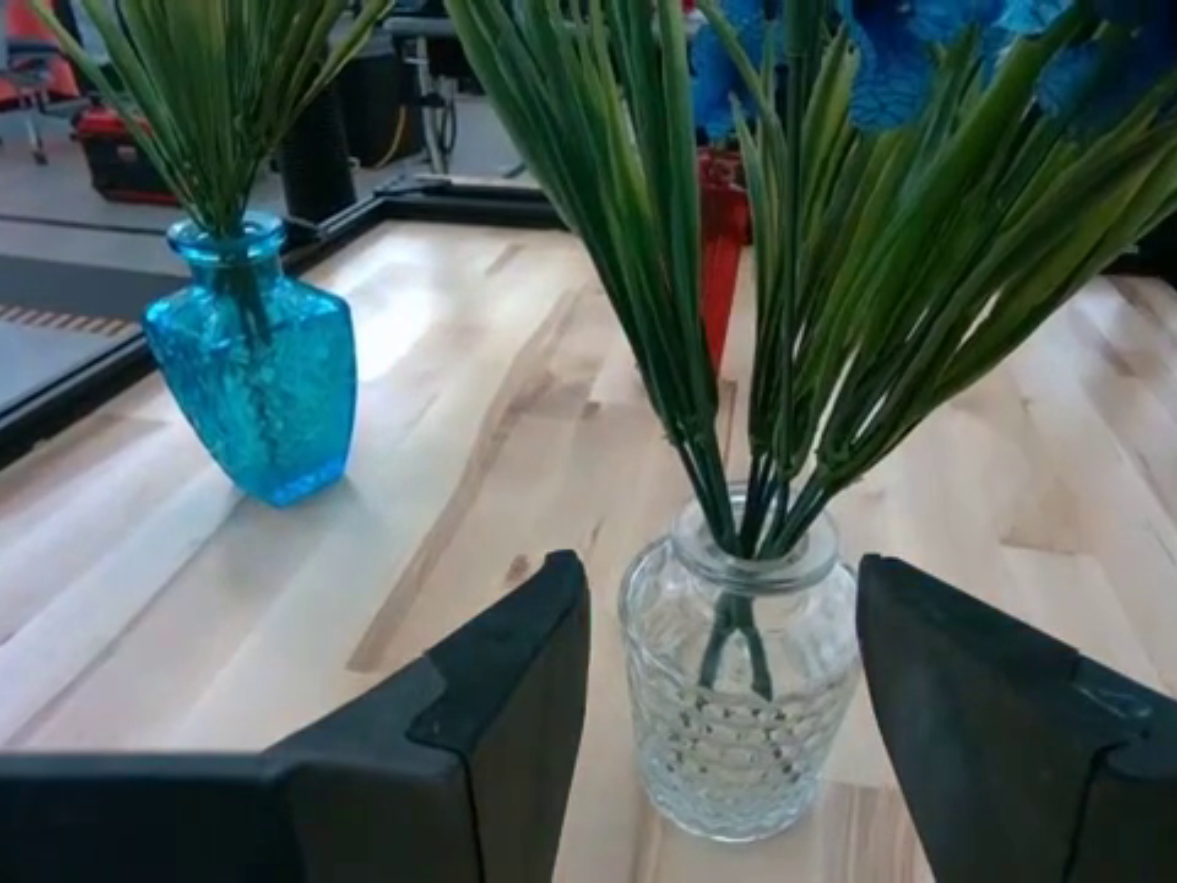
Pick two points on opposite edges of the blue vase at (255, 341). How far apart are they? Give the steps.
Physical span: about 12.7 cm
Endpoints: (200, 229), (327, 484)
Apparent span = sqrt((327 - 200)^2 + (484 - 229)^2) = 285 px
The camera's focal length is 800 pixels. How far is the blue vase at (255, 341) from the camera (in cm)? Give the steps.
Distance from the camera = focal length * physical span / apparent span = 800 * 12.7 / 285 = 35.6 cm
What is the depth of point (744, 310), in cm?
59.9
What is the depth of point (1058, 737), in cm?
6.2
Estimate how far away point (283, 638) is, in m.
0.307
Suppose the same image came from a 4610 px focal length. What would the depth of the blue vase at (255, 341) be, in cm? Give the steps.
Distance from the camera = focal length * physical span / apparent span = 4610 * 12.7 / 285 = 205.4 cm
